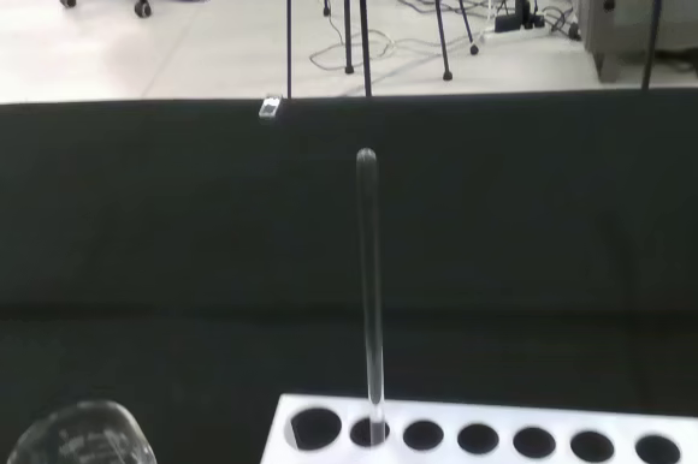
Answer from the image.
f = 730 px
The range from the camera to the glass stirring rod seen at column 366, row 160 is 29 cm.
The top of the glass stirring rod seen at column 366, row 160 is 25 cm above the tabletop.
